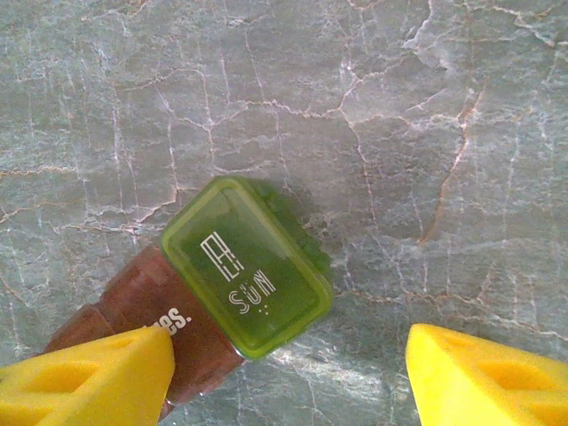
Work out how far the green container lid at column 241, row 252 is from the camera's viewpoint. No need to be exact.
About 8 cm

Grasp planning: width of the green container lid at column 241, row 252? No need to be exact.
About 4 cm

